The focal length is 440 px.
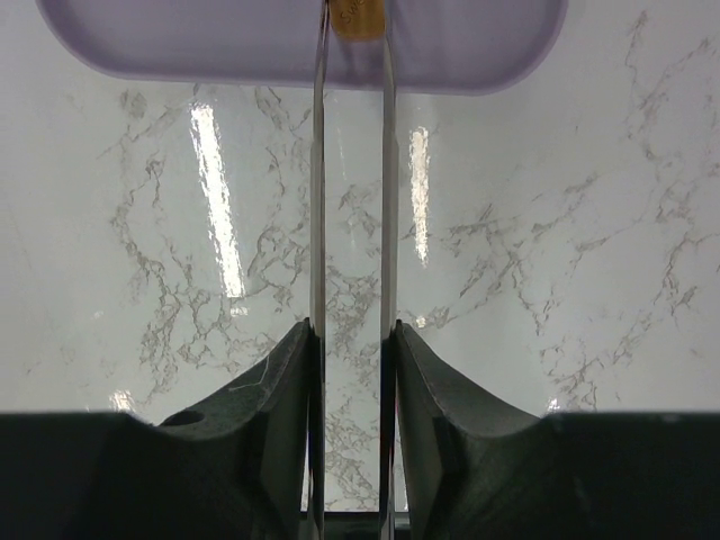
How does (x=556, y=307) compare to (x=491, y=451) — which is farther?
(x=556, y=307)

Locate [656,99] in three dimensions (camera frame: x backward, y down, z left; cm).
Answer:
(-20.3, -8.0, -13.9)

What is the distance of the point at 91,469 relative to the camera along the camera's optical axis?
0.032 m

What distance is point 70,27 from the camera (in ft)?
0.632

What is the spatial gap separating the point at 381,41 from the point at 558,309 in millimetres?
170

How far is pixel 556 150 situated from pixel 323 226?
12.1cm

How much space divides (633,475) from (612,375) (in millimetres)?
274

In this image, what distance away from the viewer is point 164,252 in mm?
241

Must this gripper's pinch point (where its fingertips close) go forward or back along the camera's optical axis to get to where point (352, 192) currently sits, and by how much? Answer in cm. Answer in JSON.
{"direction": "forward", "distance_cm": 7.6}

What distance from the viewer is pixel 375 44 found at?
0.637 ft

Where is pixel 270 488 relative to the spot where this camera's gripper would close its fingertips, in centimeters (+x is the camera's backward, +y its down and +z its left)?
(7.7, 1.5, 1.2)

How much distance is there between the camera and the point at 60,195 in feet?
0.753

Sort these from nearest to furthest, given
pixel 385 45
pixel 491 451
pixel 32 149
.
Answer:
pixel 491 451 < pixel 385 45 < pixel 32 149

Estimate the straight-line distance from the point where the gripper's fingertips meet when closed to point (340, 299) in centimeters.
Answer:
10.1

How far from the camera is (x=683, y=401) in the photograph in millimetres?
271

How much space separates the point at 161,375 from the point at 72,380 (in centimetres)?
5.9

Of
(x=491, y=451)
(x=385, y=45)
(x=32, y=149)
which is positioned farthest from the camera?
(x=32, y=149)

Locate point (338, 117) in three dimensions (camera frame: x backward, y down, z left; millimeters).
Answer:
(-210, -74, 10)

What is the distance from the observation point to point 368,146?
0.706ft

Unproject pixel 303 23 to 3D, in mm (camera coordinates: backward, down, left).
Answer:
(-192, -109, 24)

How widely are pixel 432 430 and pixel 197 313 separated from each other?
0.700 ft

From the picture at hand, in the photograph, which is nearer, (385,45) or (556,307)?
(385,45)

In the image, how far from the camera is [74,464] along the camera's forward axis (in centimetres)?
3.2

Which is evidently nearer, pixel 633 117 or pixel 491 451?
pixel 491 451

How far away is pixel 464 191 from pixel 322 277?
0.285 ft

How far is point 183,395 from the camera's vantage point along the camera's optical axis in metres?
0.280

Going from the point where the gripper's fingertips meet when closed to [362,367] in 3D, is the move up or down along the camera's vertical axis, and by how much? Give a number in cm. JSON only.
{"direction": "down", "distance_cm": 3.8}
